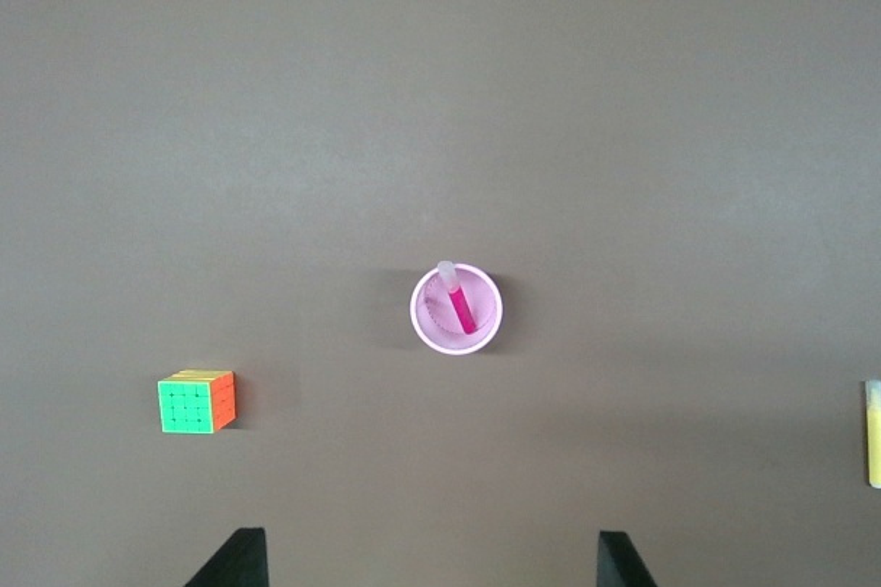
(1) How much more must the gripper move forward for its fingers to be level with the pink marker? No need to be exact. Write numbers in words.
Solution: thirty-eight centimetres
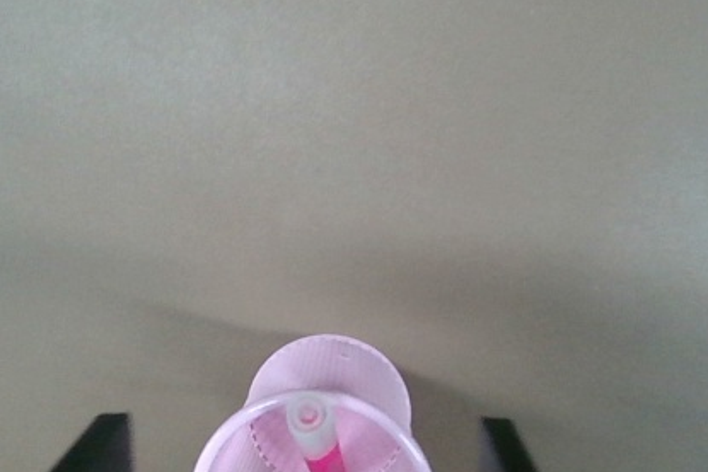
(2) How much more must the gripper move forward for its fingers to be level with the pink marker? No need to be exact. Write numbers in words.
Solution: five centimetres
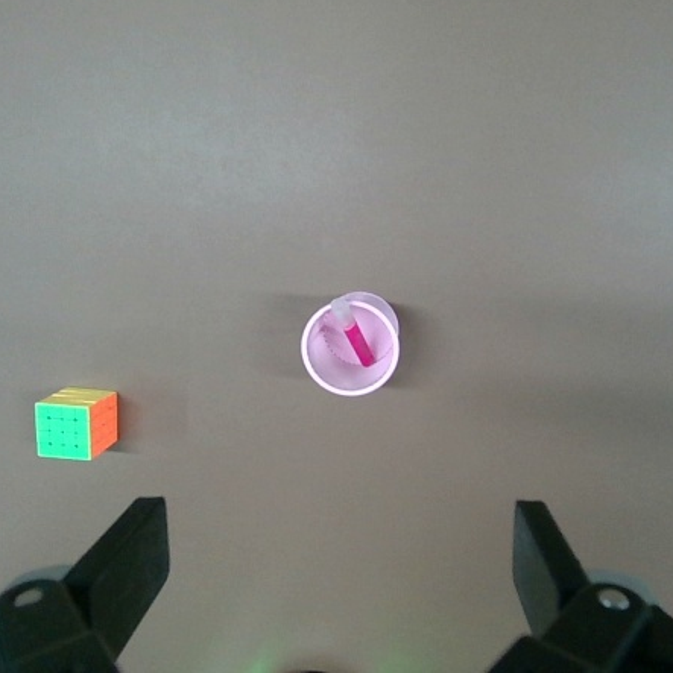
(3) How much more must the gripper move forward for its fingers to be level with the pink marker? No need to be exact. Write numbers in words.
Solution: thirty-seven centimetres
